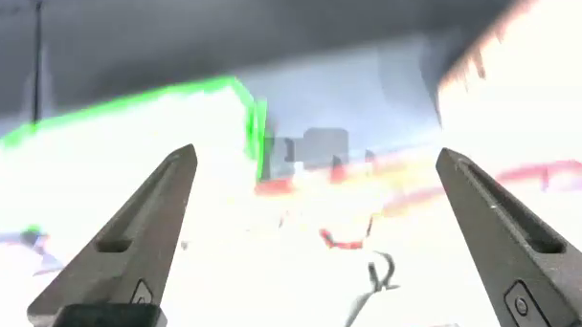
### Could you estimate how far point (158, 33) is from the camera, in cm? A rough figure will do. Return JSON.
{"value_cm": 39}

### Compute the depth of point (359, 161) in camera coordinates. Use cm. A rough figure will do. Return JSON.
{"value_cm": 33}

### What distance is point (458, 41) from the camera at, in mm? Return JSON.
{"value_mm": 376}

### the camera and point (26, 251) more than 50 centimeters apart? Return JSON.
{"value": false}

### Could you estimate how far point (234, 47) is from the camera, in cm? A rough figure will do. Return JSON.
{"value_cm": 38}

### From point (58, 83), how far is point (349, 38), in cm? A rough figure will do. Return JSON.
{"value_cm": 35}

